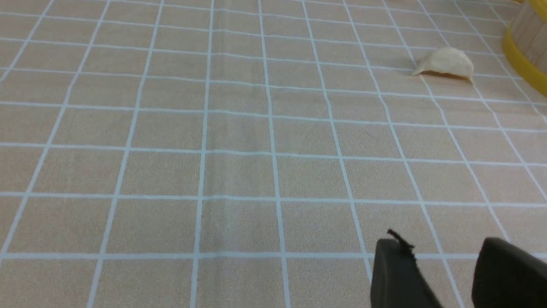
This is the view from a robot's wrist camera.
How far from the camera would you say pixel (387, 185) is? ~28.2 cm
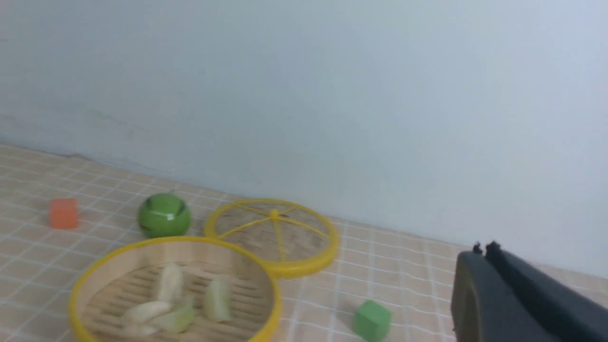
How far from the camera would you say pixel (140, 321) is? ~47.6 cm
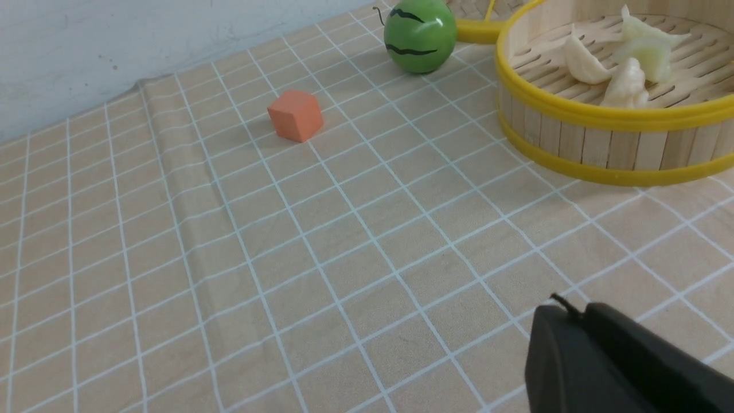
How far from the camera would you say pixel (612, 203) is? ~38.7 cm
